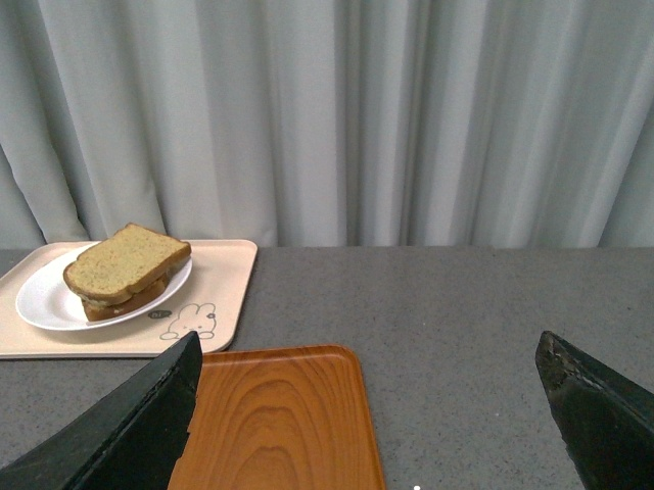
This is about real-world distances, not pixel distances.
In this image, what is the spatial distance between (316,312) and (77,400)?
29.3cm

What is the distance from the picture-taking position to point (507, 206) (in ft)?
2.291

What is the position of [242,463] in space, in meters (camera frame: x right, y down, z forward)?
(-0.077, 0.195, 0.368)

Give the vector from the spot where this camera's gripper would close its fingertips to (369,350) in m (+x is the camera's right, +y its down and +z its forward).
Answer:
(0.043, 0.099, 0.392)

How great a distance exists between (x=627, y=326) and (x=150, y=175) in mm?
726

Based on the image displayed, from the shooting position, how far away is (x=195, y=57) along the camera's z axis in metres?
0.549

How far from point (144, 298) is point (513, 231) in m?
0.597

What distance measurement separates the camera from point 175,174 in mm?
648

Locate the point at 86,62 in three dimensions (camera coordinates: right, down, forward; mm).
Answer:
(-326, -253, 544)

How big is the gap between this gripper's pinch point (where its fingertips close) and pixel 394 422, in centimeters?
34.6

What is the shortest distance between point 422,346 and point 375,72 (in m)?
0.395

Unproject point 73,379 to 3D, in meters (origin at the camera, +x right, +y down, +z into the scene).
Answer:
(-0.292, 0.148, 0.462)

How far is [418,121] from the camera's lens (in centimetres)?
64.3

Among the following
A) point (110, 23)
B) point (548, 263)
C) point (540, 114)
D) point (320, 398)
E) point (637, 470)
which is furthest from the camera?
point (548, 263)

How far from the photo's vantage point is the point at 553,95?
0.589m

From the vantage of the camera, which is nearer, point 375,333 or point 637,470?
point 637,470

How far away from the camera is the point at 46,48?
55.5 cm

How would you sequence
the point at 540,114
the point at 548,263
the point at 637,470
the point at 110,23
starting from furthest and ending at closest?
the point at 548,263
the point at 540,114
the point at 110,23
the point at 637,470

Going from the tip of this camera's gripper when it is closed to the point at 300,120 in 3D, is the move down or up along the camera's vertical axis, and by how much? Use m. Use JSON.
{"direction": "up", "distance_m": 0.216}

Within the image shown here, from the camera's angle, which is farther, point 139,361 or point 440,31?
point 440,31

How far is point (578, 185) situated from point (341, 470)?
61.0cm

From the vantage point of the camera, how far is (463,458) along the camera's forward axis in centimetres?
37.1

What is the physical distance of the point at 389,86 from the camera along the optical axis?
59.2 cm

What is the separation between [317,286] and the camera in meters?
0.615

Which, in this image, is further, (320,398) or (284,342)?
(284,342)

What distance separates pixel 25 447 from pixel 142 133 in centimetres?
44.0

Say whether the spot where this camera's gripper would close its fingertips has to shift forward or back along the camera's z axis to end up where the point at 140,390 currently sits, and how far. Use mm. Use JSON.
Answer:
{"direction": "back", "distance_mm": 24}
